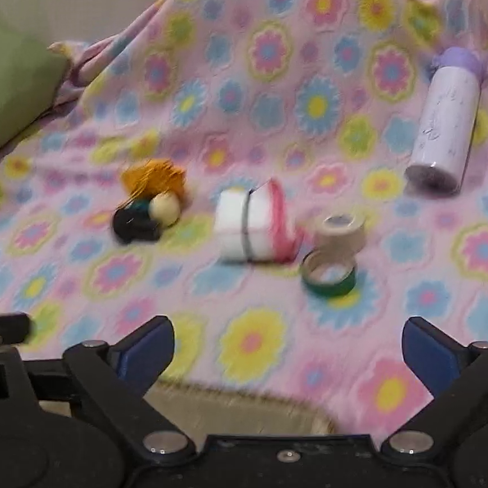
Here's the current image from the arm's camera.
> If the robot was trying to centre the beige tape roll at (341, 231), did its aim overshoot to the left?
yes
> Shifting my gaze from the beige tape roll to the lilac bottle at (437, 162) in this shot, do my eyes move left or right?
right
